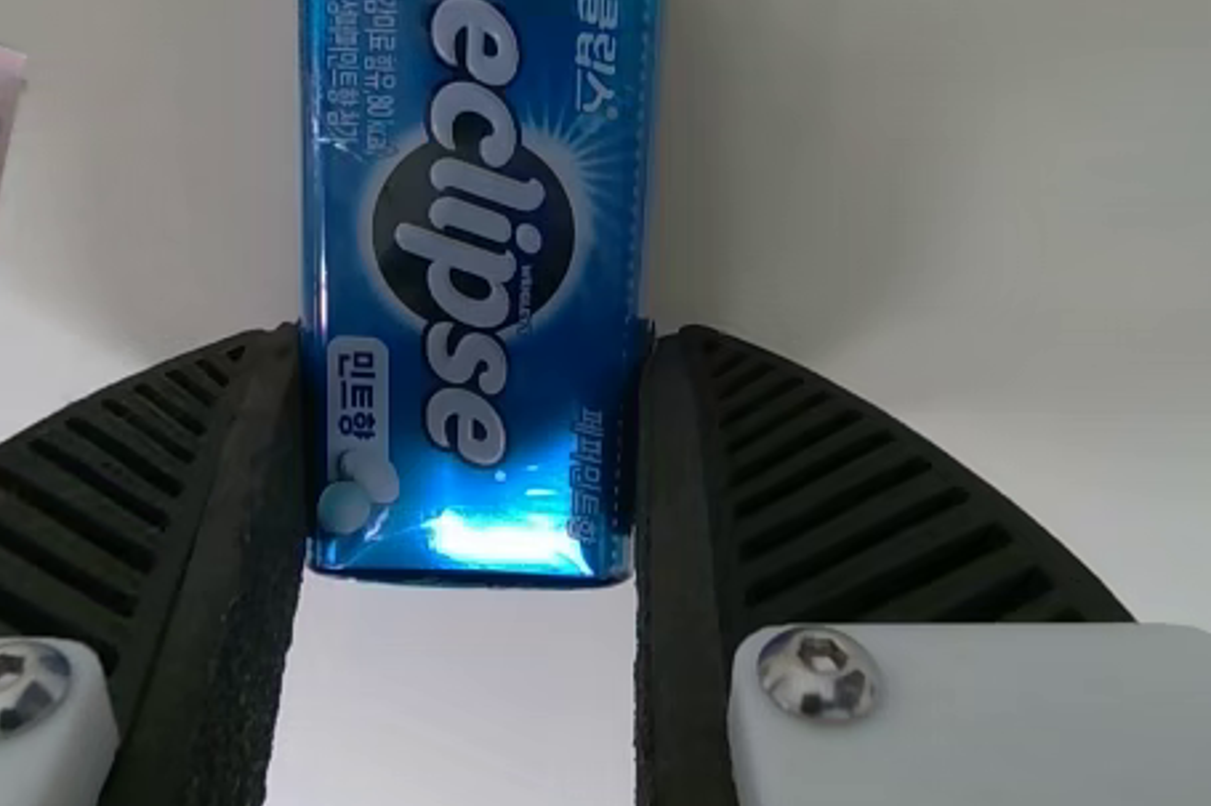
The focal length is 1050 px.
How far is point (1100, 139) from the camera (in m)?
0.136
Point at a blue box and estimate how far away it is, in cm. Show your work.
Location: (480, 19)
Opposite edges: (304, 227), (642, 238)
Apparent span = √((642 − 304)² + (238 − 227)²) = 338 px
True span ≈ 3.6 cm
Depth = focal length × true span / apparent span = 1050 × 3.6 / 338 = 11.2 cm
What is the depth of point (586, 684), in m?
0.153
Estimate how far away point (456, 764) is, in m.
0.156
